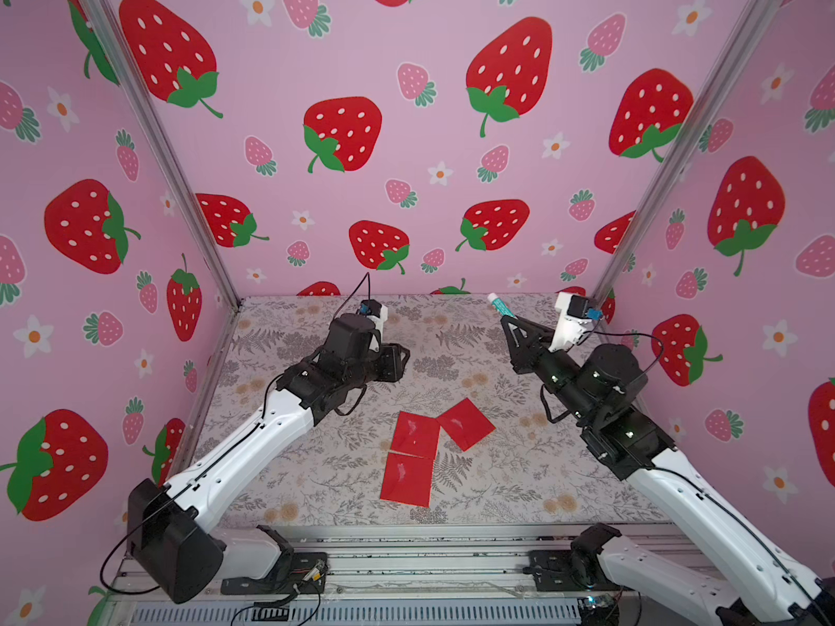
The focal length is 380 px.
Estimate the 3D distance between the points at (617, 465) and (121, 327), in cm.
90.7
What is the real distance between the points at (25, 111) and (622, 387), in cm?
93.3
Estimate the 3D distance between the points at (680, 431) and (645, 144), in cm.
69.0
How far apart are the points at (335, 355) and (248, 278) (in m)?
0.765
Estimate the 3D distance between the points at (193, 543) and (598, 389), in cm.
50.6
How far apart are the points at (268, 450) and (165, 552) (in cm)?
13.9
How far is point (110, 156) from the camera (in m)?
0.758
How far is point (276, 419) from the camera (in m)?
0.490
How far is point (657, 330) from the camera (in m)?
0.993
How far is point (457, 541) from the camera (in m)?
0.819
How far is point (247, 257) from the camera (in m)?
1.128
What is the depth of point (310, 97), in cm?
83.2
